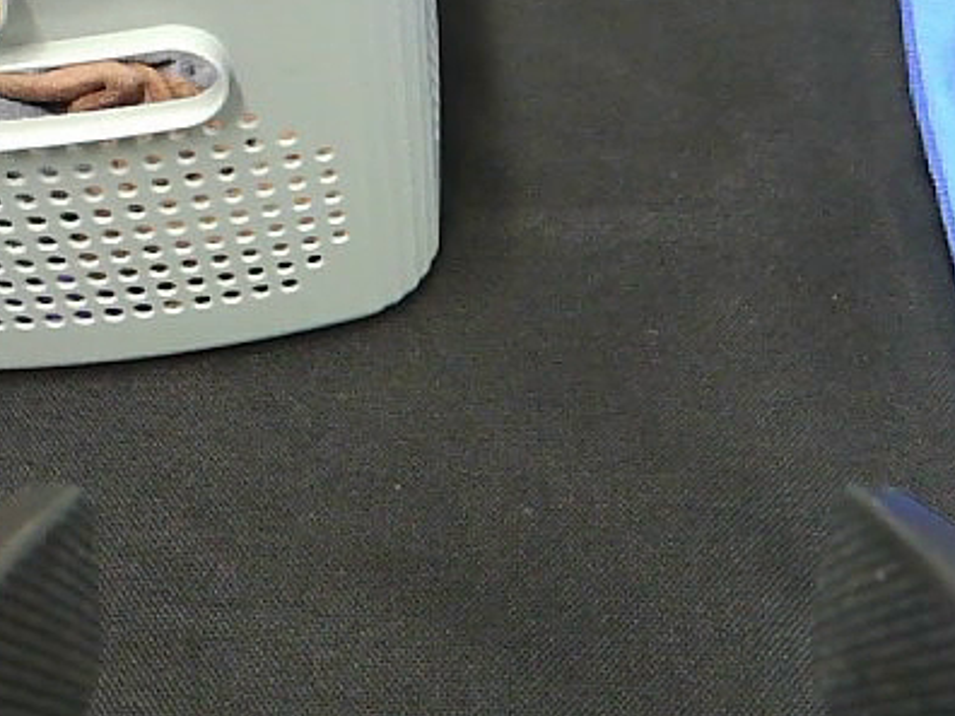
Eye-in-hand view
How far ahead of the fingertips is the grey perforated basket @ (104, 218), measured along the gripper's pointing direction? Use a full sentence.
The axial distance from the jaws to the grey perforated basket @ (104, 218) is 0.26 m.
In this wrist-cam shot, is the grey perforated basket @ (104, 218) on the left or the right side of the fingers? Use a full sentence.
Compared with the jaws, the grey perforated basket @ (104, 218) is off to the left.
